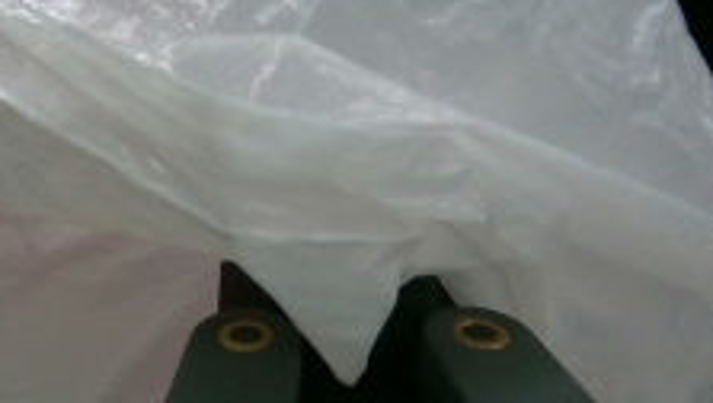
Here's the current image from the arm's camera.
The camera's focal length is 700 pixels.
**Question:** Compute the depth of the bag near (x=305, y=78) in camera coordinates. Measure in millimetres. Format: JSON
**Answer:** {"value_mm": 84}

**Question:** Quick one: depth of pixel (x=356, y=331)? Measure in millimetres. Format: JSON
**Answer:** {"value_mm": 81}

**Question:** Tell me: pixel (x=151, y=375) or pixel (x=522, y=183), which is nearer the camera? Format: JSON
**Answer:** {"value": "pixel (x=522, y=183)"}

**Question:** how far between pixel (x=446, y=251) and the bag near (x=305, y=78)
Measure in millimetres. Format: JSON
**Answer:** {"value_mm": 27}

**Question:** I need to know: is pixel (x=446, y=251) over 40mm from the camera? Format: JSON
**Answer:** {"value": true}

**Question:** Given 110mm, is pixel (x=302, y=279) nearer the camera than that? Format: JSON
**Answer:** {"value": true}

